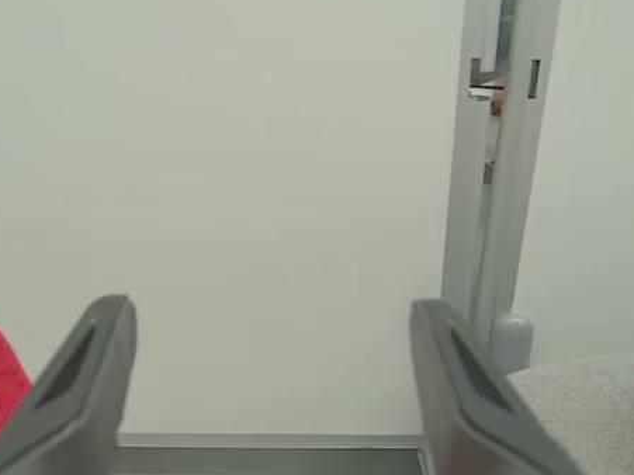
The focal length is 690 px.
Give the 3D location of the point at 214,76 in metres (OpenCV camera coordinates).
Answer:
(-0.096, -0.150, 0.645)

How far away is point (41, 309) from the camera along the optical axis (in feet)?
2.379

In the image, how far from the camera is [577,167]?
0.691 m

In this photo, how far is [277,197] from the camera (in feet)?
2.265

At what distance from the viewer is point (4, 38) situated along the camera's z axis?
0.622m

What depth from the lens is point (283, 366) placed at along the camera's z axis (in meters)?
0.762

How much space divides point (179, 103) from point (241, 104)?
0.194ft

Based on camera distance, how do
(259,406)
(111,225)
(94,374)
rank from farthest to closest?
(259,406) > (111,225) > (94,374)

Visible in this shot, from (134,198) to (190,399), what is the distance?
24.7cm

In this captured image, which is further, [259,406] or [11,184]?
[259,406]

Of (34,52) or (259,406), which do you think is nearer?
(34,52)

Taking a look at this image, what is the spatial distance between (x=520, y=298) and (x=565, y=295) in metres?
0.046

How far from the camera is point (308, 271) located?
0.722 metres

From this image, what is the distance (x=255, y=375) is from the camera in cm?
76.6

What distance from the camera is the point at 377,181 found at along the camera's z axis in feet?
2.262

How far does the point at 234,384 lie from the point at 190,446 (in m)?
0.102

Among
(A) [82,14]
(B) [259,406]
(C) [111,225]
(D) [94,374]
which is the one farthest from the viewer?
(B) [259,406]

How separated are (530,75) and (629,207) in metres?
0.168

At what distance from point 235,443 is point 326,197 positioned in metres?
0.319

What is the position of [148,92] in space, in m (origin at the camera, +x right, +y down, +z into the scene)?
(-0.160, -0.138, 0.647)

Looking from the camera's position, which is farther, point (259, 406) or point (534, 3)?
point (259, 406)

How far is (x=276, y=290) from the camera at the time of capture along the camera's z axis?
728 mm

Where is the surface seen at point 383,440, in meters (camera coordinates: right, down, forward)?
(0.076, 0.237, 0.802)
